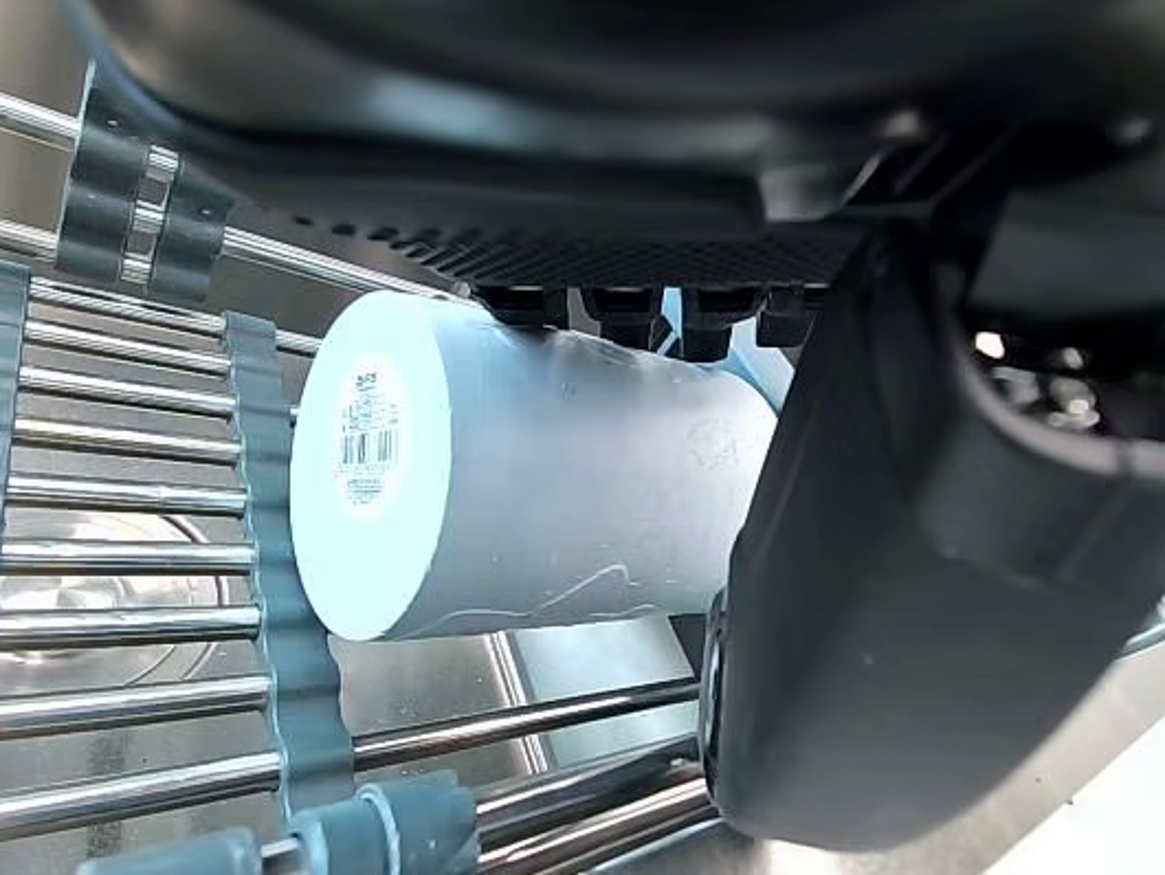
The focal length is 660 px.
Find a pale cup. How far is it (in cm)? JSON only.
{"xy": [502, 473], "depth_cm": 10.2}
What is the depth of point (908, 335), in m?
0.048
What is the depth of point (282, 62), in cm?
4.3
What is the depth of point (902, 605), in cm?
5.2
